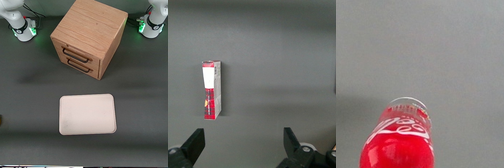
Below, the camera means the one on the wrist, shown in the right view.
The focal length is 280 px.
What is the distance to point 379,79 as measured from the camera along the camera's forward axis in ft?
1.77

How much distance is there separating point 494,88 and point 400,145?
0.43 metres

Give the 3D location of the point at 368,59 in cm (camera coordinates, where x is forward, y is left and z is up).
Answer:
(52.9, 9.9, 4.6)

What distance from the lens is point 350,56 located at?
20.68 inches

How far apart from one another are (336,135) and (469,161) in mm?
282

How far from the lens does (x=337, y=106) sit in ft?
1.79

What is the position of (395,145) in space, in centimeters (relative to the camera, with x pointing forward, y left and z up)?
(16.0, 1.5, -3.5)

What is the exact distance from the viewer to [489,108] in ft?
1.87

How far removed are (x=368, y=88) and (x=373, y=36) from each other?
0.10m

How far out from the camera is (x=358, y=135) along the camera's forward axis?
561 millimetres

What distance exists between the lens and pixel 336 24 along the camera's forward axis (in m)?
0.51

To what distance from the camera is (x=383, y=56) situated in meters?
0.53

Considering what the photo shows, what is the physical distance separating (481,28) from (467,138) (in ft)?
0.73

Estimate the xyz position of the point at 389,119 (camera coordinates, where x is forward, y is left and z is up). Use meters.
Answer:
(0.195, 0.021, -0.025)

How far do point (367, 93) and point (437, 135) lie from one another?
0.17m

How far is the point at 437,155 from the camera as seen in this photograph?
0.58 metres

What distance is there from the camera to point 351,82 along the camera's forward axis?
1.758 ft

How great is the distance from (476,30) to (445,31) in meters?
0.06
